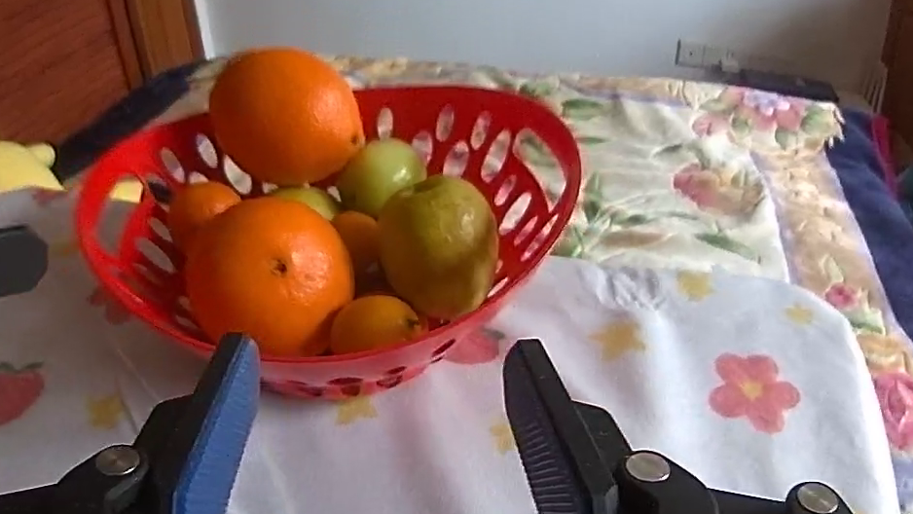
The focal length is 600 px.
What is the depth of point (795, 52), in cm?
159.7
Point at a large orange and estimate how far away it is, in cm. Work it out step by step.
Location: (285, 116)
Edges: (214, 131), (355, 101)
Span in the image = sqrt((355 - 214)^2 + (131 - 101)^2) = 144 px
True span ≈ 8.2 cm
Depth = focal length * true span / span in the image = 600 * 8.2 / 144 = 34.2 cm
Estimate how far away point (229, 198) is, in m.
0.312
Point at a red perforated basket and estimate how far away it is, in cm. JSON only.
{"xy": [506, 142], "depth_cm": 34.6}
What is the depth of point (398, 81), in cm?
124.0
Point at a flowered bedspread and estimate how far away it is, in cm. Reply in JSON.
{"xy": [707, 182], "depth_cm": 86.8}
